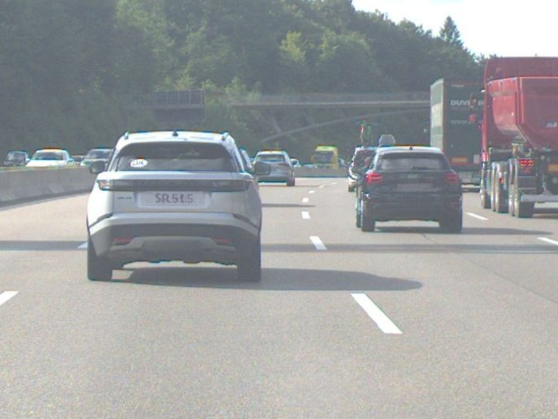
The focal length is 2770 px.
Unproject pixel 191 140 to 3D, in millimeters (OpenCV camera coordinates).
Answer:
(-901, -707, 28675)

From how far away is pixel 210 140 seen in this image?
28.7 m

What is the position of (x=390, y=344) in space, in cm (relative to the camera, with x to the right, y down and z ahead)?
(85, 101, 2116)

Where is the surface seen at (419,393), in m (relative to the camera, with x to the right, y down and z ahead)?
(0.86, 1.12, 17.05)

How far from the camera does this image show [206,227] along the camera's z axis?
2837cm

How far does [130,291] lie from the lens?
2823 cm

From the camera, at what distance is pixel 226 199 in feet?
93.1

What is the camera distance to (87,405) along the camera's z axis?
16.1 metres

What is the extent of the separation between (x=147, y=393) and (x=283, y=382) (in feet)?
3.78

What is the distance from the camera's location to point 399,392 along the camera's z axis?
672 inches

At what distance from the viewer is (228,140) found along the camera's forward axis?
28836 mm

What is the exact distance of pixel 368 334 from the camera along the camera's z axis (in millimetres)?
22219

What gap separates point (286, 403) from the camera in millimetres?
16439
